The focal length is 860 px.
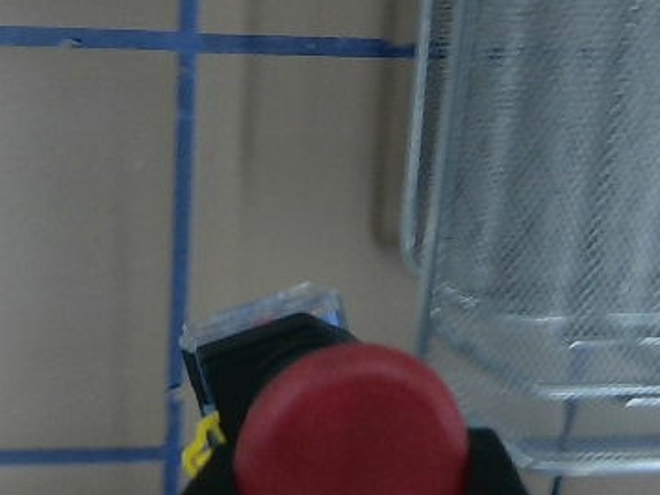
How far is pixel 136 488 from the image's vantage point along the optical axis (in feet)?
1.711

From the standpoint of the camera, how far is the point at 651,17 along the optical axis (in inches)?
17.84

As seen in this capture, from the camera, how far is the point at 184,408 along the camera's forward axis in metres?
0.507

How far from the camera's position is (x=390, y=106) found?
0.464 meters

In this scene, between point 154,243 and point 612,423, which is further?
point 612,423

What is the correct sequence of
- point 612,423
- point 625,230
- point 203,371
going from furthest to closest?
point 612,423 → point 625,230 → point 203,371

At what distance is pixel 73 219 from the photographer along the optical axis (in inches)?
18.09

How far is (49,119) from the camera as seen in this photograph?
43.9cm

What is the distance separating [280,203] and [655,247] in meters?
0.213

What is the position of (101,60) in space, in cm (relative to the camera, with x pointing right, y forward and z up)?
(-11.8, 43.3, 9.6)

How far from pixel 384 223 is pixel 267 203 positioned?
0.220 ft

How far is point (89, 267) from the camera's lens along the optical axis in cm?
47.0

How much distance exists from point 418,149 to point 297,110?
0.070m

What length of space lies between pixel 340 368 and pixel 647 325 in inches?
16.69

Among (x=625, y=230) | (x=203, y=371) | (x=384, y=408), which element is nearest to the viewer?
(x=384, y=408)

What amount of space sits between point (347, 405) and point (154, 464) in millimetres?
406

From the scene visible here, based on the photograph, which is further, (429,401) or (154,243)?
(154,243)

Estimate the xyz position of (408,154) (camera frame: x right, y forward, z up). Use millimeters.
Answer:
(43, 474, 51)

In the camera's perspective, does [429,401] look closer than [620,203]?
Yes

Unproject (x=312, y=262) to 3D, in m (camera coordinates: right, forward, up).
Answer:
(-0.010, 0.488, -0.008)

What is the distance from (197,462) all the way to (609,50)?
0.329 meters

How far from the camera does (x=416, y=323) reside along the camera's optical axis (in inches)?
20.05

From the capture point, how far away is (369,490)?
0.140 m
